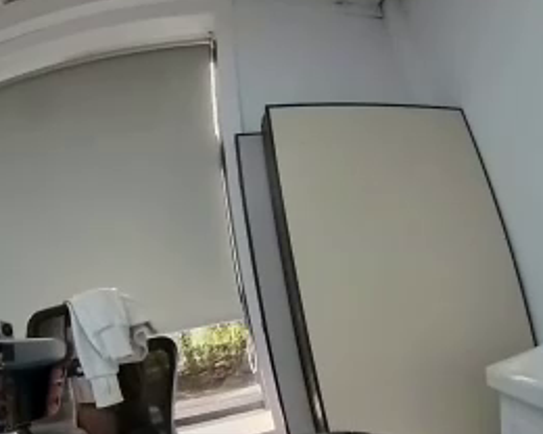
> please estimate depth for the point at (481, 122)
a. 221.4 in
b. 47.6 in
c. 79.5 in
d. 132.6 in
b. 47.6 in
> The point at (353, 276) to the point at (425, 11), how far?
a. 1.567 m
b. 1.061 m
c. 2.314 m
a. 1.567 m
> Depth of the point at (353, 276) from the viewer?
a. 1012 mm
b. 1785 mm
a. 1012 mm
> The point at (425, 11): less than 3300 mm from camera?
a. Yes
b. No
a. Yes
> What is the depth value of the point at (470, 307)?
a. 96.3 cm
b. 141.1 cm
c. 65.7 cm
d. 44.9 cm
a. 96.3 cm
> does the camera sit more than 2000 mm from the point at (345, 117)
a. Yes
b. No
b. No
